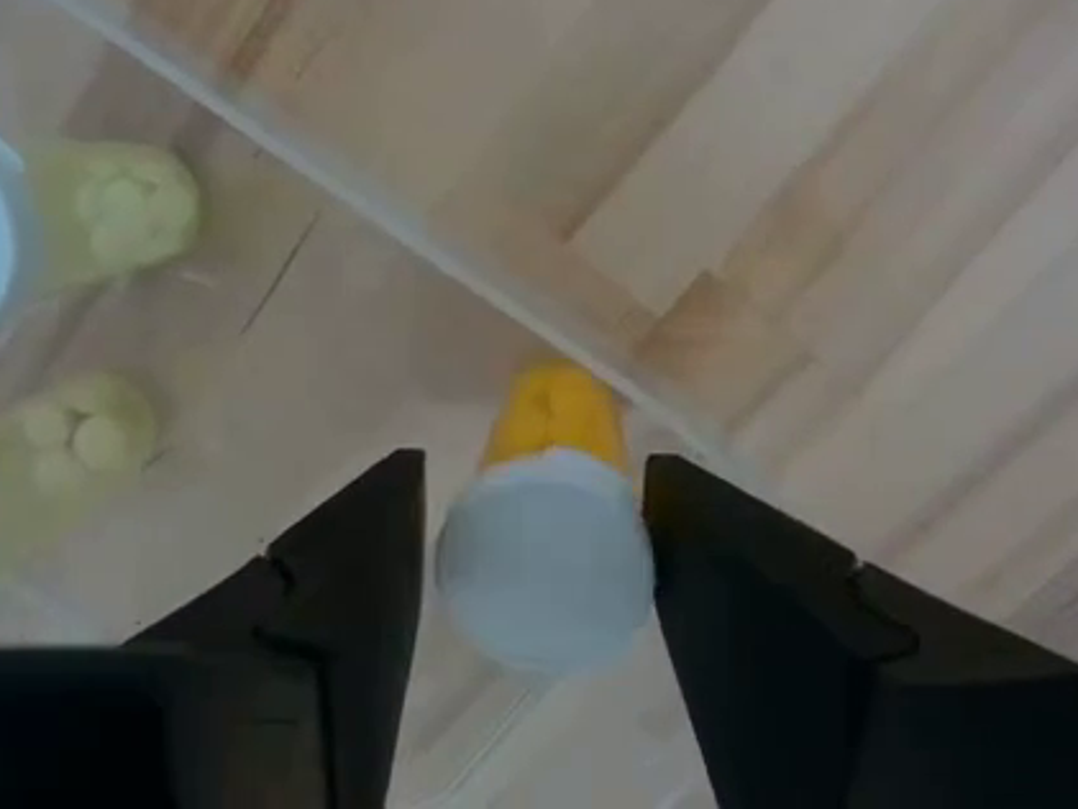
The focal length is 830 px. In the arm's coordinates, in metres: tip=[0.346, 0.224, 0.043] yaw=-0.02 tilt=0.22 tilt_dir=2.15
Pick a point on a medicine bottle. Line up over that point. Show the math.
Medicine bottle: at (544, 538)
Where the gripper would land: (550, 500)
Gap right in the image ≈ -0.001 m
Gap up in the image ≈ 0.002 m
Image right, in the arm's axes = (cos(yaw), sin(yaw)) = (cos(-0.02), sin(-0.02)) = (1.000, -0.020)
Image up, in the arm's axes = (-sin(yaw), cos(yaw)) = (0.020, 1.000)
Move = gap right × image right + gap up × image up = -0.001 × (1.000, -0.020) + 0.002 × (0.020, 1.000) = (-0.001, 0.002) m
Target = tip + move = (0.346, 0.224) + (-0.001, 0.002) = (0.345, 0.226) m
Length of the move = √((-0.001)² + 0.002²) = 0.002 m
Lined up before the move (within 0.02 m)? 0.002 < 0.02, so yes
